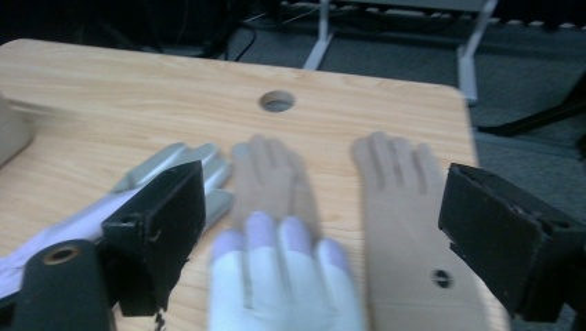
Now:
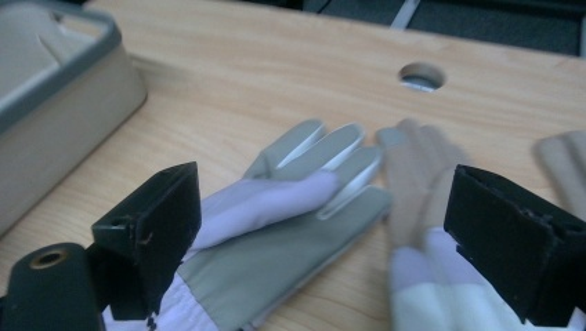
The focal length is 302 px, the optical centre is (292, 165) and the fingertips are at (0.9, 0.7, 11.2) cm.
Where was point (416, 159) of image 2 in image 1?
[255, 164]
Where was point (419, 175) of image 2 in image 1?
[257, 176]
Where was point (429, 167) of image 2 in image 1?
[264, 169]
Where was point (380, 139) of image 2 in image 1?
[233, 153]
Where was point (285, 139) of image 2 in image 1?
[150, 161]
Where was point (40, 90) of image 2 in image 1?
out of view
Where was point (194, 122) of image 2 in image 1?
[76, 156]
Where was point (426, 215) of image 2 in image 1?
[255, 206]
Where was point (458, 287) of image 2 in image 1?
[253, 252]
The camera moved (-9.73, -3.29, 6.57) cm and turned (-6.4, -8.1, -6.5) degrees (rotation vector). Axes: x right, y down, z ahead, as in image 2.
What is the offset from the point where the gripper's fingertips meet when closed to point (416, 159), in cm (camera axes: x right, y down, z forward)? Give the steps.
In image 1: (255, 164)
Lens distortion: small
With the camera's turn undone = (255, 164) rotated by (6.4, 8.1, 6.5) degrees = (300, 128)
Parallax in x = 300 − 416 = -116 px
Pixels from centre = 300 − 292 = 8 px
Depth = (focal length × move right − pixels from centre × move ahead) ÷ parallax = (302 × (-9.73) − 8 × 6.57) ÷ (-116) = (-2938.46 − 52.56) ÷ (-116) = -2991.02 ÷ (-116) = 25.8 cm
Right of the camera = (x − centre x) × depth ÷ focal length = (416 − 292) × 25.8 ÷ 302 = 10.6 cm
Down from the camera = (y − centre y) × depth ÷ focal length = (159 − 165) × 25.8 ÷ 302 = -0.5 cm
From the fingertips = (right, down, depth) − fingertips = (10.6, -0.5, 25.8) − (0.9, 0.7, 11.2) = (9.7, -1.2, 14.6) cm
Between the fingers? no
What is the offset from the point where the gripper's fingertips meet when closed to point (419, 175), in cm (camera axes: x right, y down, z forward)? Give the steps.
In image 1: (257, 176)
Lens distortion: small
With the camera's turn undone = (257, 176) rotated by (6.4, 8.1, 6.5) degrees = (301, 141)
Parallax in x = 301 − 419 = -118 px
Pixels from centre = 301 − 292 = 9 px
Depth = (focal length × move right − pixels from centre × move ahead) ÷ parallax = (302 × (-9.73) − 9 × 6.57) ÷ (-118) = (-2938.46 − 59.13) ÷ (-118) = -2997.59 ÷ (-118) = 25.4 cm
Right of the camera = (x − centre x) × depth ÷ focal length = (419 − 292) × 25.4 ÷ 302 = 10.7 cm
Down from the camera = (y − centre y) × depth ÷ focal length = (175 − 165) × 25.4 ÷ 302 = 0.8 cm
From the fingertips = (right, down, depth) − fingertips = (10.7, 0.8, 25.4) − (0.9, 0.7, 11.2) = (9.8, 0.1, 14.2) cm
Between the fingers? no
